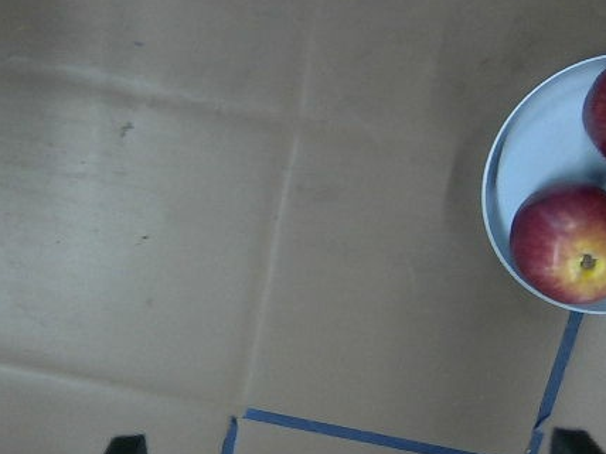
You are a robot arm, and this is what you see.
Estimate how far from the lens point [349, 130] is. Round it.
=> Roughly 46 centimetres from the viewpoint.
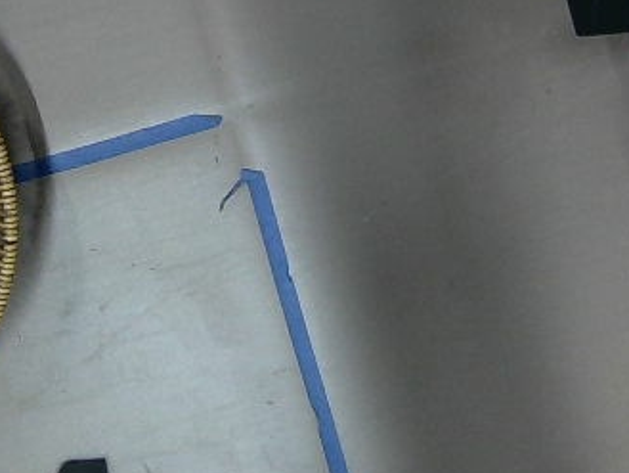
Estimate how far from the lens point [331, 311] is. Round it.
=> Roughly 48 centimetres from the viewpoint.
